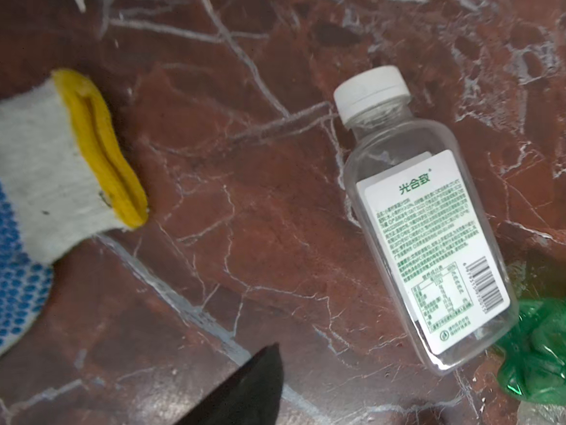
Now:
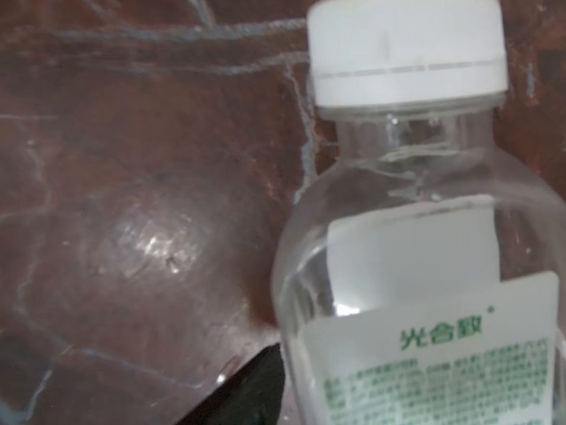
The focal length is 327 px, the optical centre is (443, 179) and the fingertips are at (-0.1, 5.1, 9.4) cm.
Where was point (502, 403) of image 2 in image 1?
[452, 215]
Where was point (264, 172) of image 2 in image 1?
[322, 172]
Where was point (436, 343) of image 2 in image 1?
[413, 188]
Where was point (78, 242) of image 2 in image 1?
[248, 228]
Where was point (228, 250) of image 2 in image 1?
[313, 215]
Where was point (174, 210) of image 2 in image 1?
[286, 201]
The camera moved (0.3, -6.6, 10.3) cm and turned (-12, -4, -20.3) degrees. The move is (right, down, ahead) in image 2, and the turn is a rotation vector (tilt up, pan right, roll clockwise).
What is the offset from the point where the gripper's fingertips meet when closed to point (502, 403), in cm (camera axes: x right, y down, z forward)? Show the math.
Same point in image 1: (452, 215)
Lens distortion: small
With the camera's turn undone = (452, 215) rotated by (12, 4, 20.3) degrees = (473, 153)
Parallax in y = 153 − 403 = -250 px
Pixels from centre = 153 − 179 = -26 px
Depth = (focal length × move down − pixels from centre × move ahead) ÷ parallax = (327 × (-6.6) − (-26) × 10.3) ÷ (-250) = (-2158.2 − (-267.8)) ÷ (-250) = -1890.4 ÷ (-250) = 7.6 cm
Right of the camera ≈ 1.4 cm
Down from the camera ≈ 4.8 cm
Offset = (right, down, depth) − fingertips = (1.4, 4.8, 7.6) − (-0.1, 5.1, 9.4) = (1.5, -0.3, -1.8) cm
Would closing now pinch that exact spot? maybe
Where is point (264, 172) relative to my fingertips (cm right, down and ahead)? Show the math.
Same point in image 1: (322, 172)
Lens distortion: small
With the camera's turn undone = (322, 172) rotated by (12, 4, 20.3) degrees = (365, 66)
Parallax in y = 66 − 172 = -106 px
Pixels from centre = 66 − 179 = -113 px
Depth = (focal length × move down − pixels from centre × move ahead) ÷ parallax = (327 × (-6.6) − (-113) × 10.3) ÷ (-106) = (-2158.2 − (-1163.9)) ÷ (-106) = -994.3 ÷ (-106) = 9.4 cm
Right of the camera = (x − centre x) × depth ÷ focal length = (264 − 443) × 9.4 ÷ 327 = -5.1 cm
Down from the camera = (y − centre y) × depth ÷ focal length = (172 − 179) × 9.4 ÷ 327 = -0.2 cm
Offset = (right, down, depth) − fingertips = (-5.1, -0.2, 9.4) − (-0.1, 5.1, 9.4) = (-5.0, -5.3, 0.0) cm
Would closing now pinch that exact spot? no
